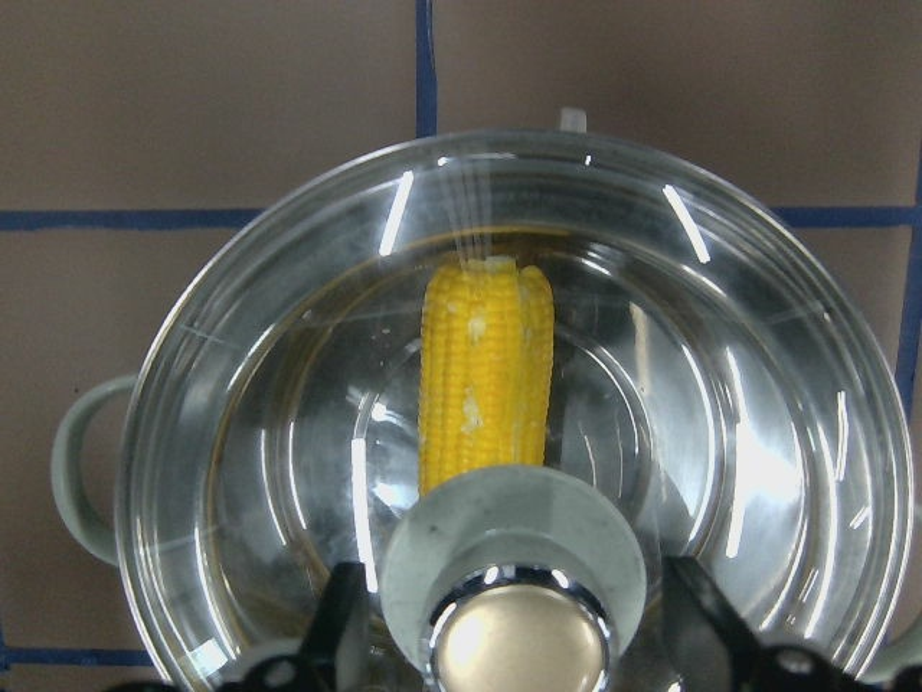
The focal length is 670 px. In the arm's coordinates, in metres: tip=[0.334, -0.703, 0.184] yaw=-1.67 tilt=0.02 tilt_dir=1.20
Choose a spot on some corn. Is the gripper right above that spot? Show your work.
Corn: at (487, 310)
Spot straight below the gripper: (513, 589)
Offset right in the image: about -0.004 m
Offset up in the image: about 0.063 m
Image right, in the arm's axes = (cos(yaw), sin(yaw)) = (cos(-1.67), sin(-1.67)) = (-0.099, -0.995)
Image up, in the arm's axes = (-sin(yaw), cos(yaw)) = (0.995, -0.099)
Move = offset right * image right + offset up * image up = -0.004 * (-0.099, -0.995) + 0.063 * (0.995, -0.099) = (0.063, -0.002) m
Goal = tip + move = (0.334, -0.703) + (0.063, -0.002) = (0.397, -0.705) m
Length of the move = sqrt(0.063^2 + (-0.002)^2) = 0.063 m
Lined up (within 0.02 m)? 0.063 >= 0.02, so no
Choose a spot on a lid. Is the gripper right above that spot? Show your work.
Lid: at (725, 402)
Spot straight below the gripper: (513, 589)
Offset right in the image: about 0.097 m
Offset up in the image: about 0.020 m
Image right, in the arm's axes = (cos(yaw), sin(yaw)) = (cos(-1.67), sin(-1.67)) = (-0.099, -0.995)
Image up, in the arm's axes = (-sin(yaw), cos(yaw)) = (0.995, -0.099)
Move = offset right * image right + offset up * image up = 0.097 * (-0.099, -0.995) + 0.020 * (0.995, -0.099) = (0.010, -0.098) m
Goal = tip + move = (0.334, -0.703) + (0.010, -0.098) = (0.344, -0.801) m
Length of the move = sqrt(0.010^2 + (-0.098)^2) = 0.099 m
Lined up (within 0.02 m)? 0.099 >= 0.02, so no
